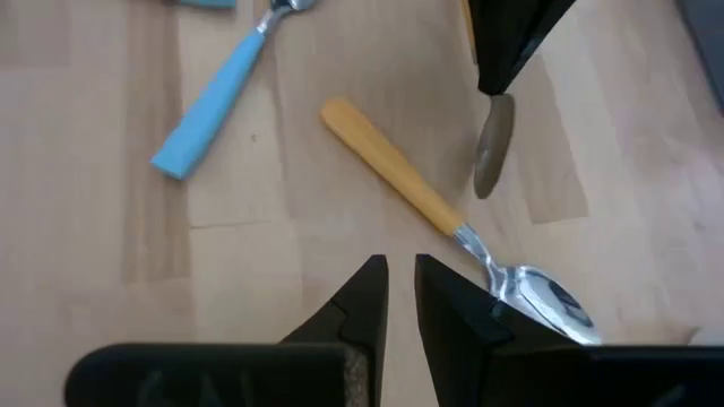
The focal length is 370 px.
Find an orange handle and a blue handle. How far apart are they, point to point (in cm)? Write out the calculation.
Orange handle: pixel (347, 123), depth ~ 19.0 cm
Blue handle: pixel (182, 152), depth ~ 16.1 cm
Offset in the image plane ~ 7.4 cm
Depth offset = 19.0 - 16.1 = 2.9 cm
Straight-line distance = sqrt(offset in the image plane**2 + depth offset**2) = sqrt(7.4**2 + 2.9**2) = 7.9 cm
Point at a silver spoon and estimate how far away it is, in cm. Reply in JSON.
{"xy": [522, 284], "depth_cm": 19.0}
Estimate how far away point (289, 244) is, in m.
0.173
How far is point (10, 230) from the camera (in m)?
0.143
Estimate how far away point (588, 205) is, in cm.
23.5
